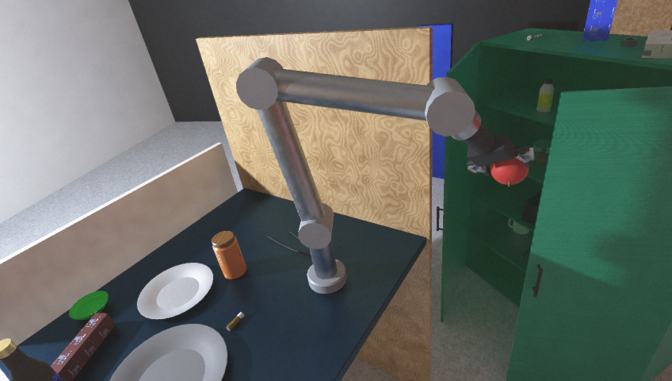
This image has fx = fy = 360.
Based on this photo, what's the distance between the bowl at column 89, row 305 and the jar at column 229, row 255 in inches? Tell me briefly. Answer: About 17.3 inches.
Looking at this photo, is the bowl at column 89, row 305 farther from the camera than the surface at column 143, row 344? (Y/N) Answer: Y
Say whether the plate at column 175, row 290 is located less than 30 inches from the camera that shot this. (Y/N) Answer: N
